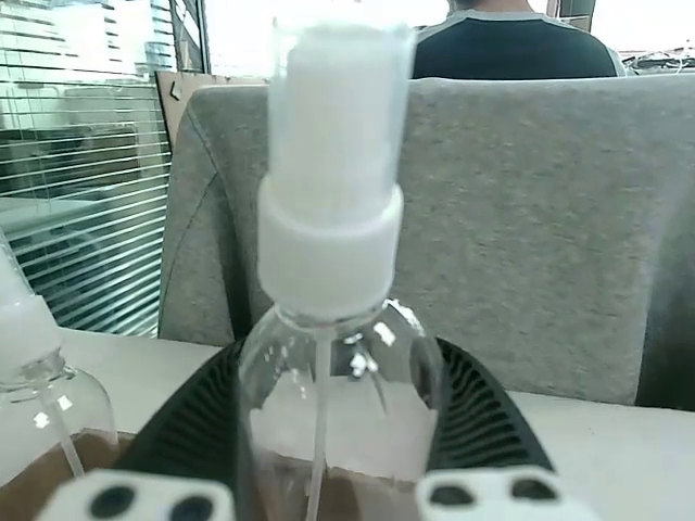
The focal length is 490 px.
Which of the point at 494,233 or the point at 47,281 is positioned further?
the point at 47,281

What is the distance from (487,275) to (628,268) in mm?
85

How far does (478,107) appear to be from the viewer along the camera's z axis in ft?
0.989

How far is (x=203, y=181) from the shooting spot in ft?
1.309

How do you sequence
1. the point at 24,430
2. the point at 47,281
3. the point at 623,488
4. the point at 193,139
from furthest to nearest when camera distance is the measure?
the point at 47,281, the point at 193,139, the point at 623,488, the point at 24,430

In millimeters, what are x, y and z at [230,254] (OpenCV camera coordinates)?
(-108, -5, 418)

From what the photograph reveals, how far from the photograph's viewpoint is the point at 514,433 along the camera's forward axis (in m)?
0.090

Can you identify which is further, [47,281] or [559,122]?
[47,281]

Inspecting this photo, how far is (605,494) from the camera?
0.260m

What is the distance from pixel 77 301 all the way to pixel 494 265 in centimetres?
93.7

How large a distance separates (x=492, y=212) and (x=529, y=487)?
0.261 m

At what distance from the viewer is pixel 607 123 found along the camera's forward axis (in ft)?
0.920

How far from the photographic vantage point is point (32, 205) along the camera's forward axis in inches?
35.97

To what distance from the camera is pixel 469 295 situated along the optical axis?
0.343 meters

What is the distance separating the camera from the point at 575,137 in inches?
11.41

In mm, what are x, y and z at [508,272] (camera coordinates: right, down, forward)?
(102, 8, 329)

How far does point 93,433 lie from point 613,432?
28.7cm

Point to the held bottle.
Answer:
(327, 359)
